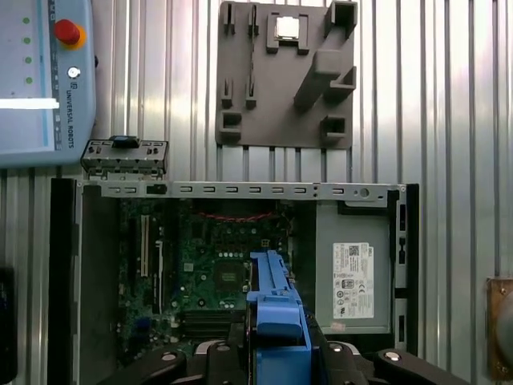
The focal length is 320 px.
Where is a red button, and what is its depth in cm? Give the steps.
Location: (66, 31)
Opposite edges: (67, 19), (67, 44)
Span in the image = 44 - 19 = 25 px
True span ≈ 3.1 cm
Distance = focal length * true span / span in the image = 320 * 3.1 / 25 = 39.7 cm
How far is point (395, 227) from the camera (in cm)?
31.9
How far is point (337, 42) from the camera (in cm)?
48.1
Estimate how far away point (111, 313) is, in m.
0.415
